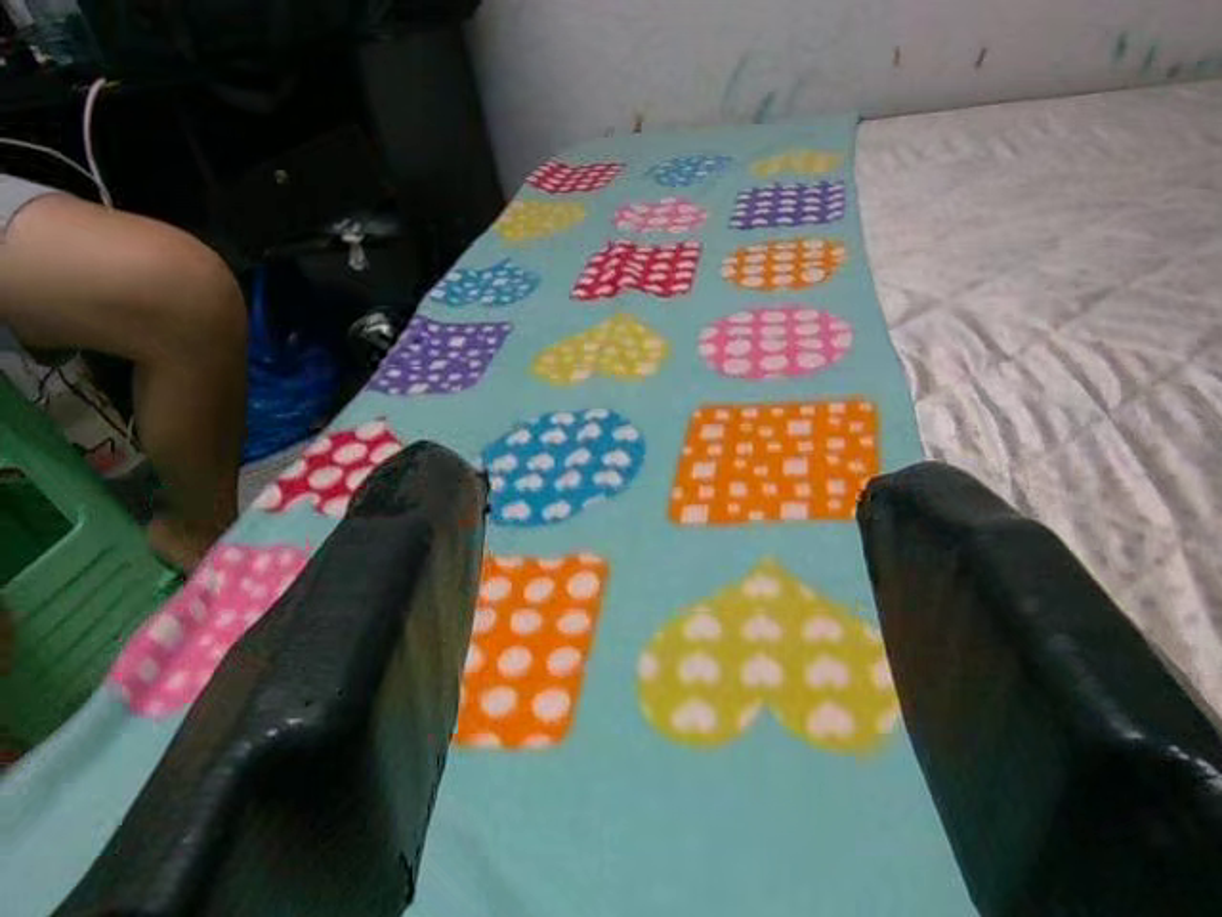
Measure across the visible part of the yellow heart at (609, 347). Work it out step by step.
True size ≈ 11.8 cm
Endpoints: (537, 355), (664, 342)
Apparent size = √((664 − 537)² + (355 − 342)²) = 128 px
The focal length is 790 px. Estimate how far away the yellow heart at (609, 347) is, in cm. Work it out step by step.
Distance = focal length × true size / apparent size = 790 × 11.8 / 128 = 72.8 cm
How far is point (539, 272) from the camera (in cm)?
88.6
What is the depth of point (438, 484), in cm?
8.4
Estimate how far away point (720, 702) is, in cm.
37.9
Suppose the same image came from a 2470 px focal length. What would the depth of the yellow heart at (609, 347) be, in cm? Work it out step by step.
Distance = focal length × true size / apparent size = 2470 × 11.8 / 128 = 227.7 cm
